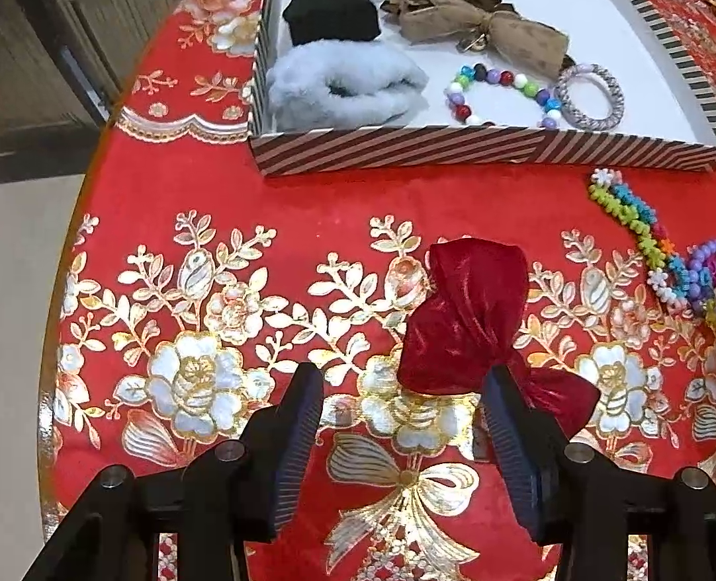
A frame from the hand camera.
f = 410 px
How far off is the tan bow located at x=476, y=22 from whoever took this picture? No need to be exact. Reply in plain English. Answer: I'd say 0.21 meters.
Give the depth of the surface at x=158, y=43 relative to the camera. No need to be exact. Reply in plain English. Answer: About 0.22 meters from the camera.
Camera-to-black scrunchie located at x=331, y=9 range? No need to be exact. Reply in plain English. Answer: Around 0.18 meters.
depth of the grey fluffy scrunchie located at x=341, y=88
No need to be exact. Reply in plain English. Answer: Somewhere near 0.18 meters.
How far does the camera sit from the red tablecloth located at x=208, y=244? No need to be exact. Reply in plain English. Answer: Its depth is about 0.20 meters.
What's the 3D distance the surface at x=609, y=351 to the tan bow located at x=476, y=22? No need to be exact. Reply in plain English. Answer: It's about 0.21 meters.
